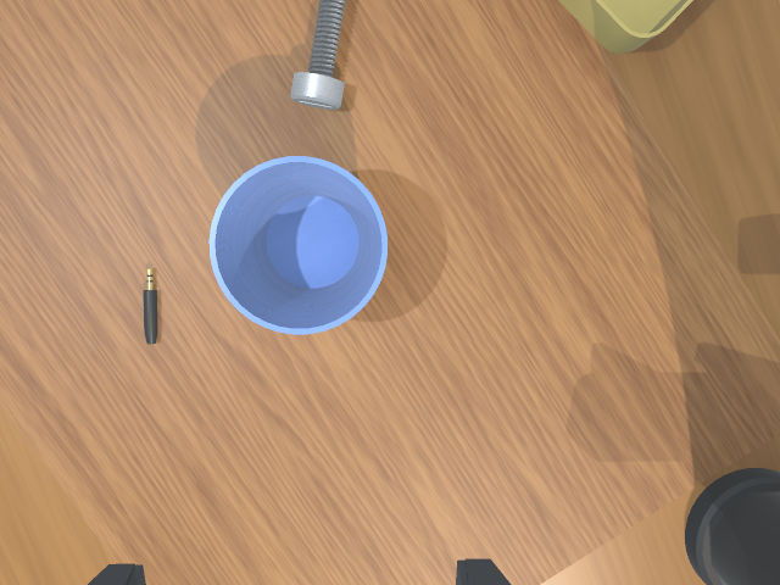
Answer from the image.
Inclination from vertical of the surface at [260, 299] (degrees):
9
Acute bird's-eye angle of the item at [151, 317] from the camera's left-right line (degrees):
90
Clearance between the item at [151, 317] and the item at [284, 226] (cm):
7
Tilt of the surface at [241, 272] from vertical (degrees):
9
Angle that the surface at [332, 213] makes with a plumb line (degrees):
90
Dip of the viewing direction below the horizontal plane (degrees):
85
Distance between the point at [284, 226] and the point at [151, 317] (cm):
10
